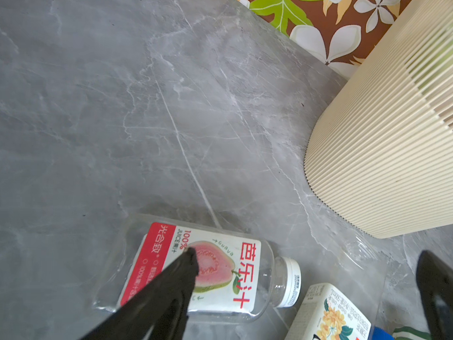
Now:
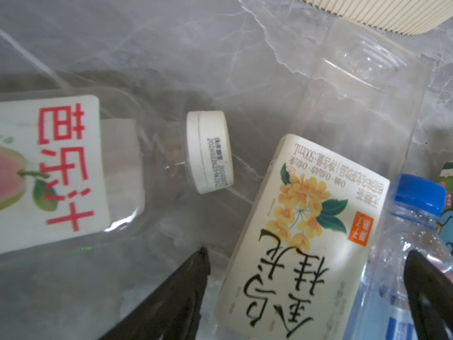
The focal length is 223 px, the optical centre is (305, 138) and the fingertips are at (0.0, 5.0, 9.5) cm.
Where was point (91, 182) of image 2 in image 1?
[252, 284]
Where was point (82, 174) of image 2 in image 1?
[251, 278]
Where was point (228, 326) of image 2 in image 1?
out of view
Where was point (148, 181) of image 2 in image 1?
[270, 291]
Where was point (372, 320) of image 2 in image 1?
out of view
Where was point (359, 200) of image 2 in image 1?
[357, 330]
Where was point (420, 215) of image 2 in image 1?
out of view
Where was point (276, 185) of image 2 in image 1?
[322, 310]
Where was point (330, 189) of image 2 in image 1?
[345, 319]
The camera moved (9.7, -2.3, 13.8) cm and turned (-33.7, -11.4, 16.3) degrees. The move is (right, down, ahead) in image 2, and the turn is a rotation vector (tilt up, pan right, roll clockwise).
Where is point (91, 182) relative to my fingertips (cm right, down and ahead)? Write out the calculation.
In image 1: (252, 284)
Lens distortion: small
With the camera's turn undone = (252, 284) rotated by (33.7, 11.4, -16.3) degrees = (321, 138)
Shift in x = 321 - 91 = 230 px
Pixels from centre = 321 - 305 = 16 px
Depth = (focal length * move right - pixels from centre * move ahead) / shift = (223 * 9.7 - 16 * 13.8) / 230 = (2163.1 - 220.8) / 230 = 1942.3 / 230 = 8.4 cm
Right of the camera = (x - centre x) * depth / focal length = (91 - 305) * 8.4 / 223 = -8.1 cm
Down from the camera = (y - centre y) * depth / focal length = (182 - 138) * 8.4 / 223 = 1.7 cm
From the fingertips = (right, down, depth) - fingertips = (-8.1, 1.7, 8.4) - (0.0, 5.0, 9.5) = (-8.1, -3.3, -1.1) cm
Would closing now pinch that exact spot? no
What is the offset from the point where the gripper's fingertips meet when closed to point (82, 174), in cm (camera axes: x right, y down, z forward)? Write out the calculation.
In image 1: (251, 278)
Lens distortion: small
With the camera's turn undone = (251, 278) rotated by (33.7, 11.4, -16.3) degrees = (319, 134)
Shift in x = 319 - 82 = 237 px
Pixels from centre = 319 - 305 = 14 px
Depth = (focal length * move right - pixels from centre * move ahead) / shift = (223 * 9.7 - 14 * 13.8) / 237 = (2163.1 - 193.2) / 237 = 1969.9 / 237 = 8.3 cm
Right of the camera = (x - centre x) * depth / focal length = (82 - 305) * 8.3 / 223 = -8.3 cm
Down from the camera = (y - centre y) * depth / focal length = (174 - 138) * 8.3 / 223 = 1.3 cm
From the fingertips = (right, down, depth) - fingertips = (-8.3, 1.3, 8.3) - (0.0, 5.0, 9.5) = (-8.3, -3.7, -1.2) cm
Would closing now pinch that exact spot? no
